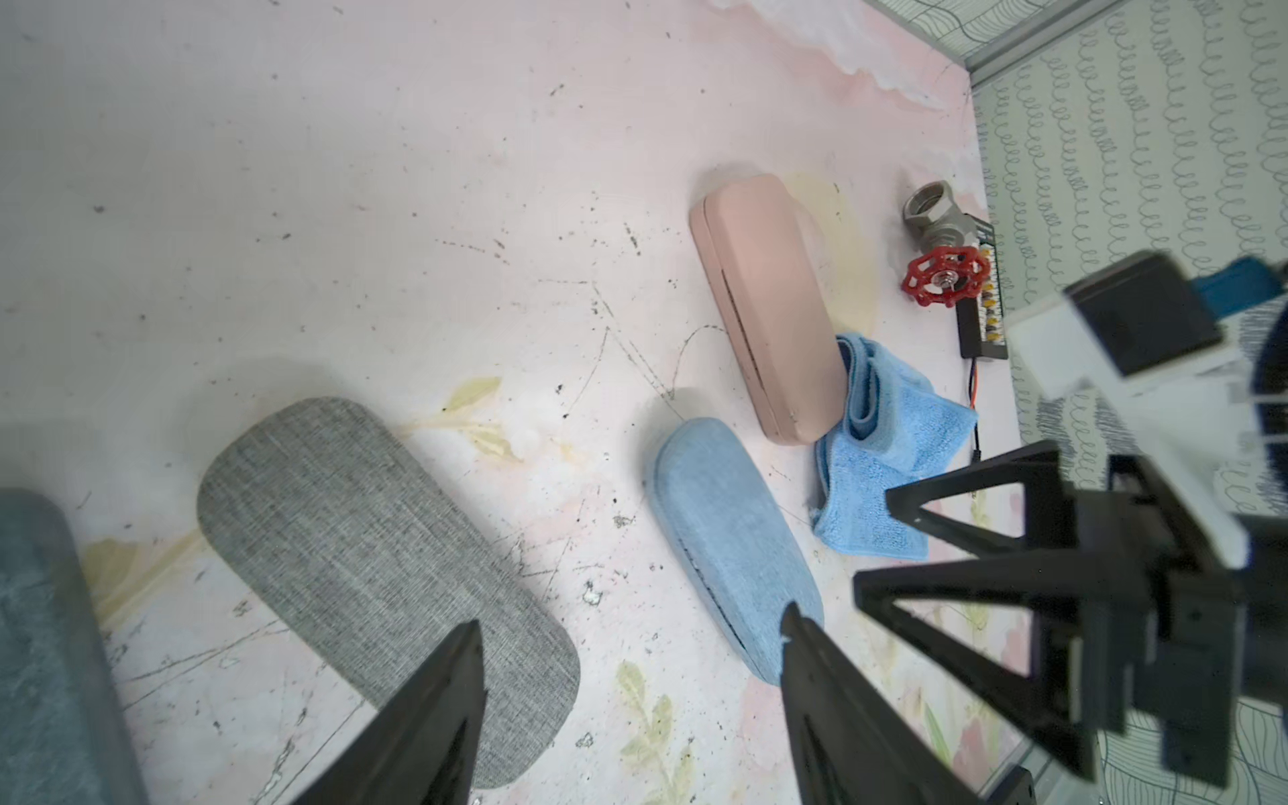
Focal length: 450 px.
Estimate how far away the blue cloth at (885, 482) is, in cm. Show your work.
Actual size ≈ 13.9 cm
Edges: (871, 555), (909, 366)
Size in pixels = √((909 − 871)² + (555 − 366)²) = 193 px
Distance from the camera = focal length × actual size ÷ size in pixels = 450 × 13.9 ÷ 193 = 32.4 cm
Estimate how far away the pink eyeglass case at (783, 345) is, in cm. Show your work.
Actual size ≈ 16.1 cm
Edges: (732, 184), (813, 441)
Size in pixels = √((813 − 732)² + (441 − 184)²) = 269 px
Distance from the camera = focal length × actual size ÷ size in pixels = 450 × 16.1 ÷ 269 = 26.9 cm
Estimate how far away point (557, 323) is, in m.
0.239
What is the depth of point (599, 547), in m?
0.239
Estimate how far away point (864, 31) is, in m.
0.439
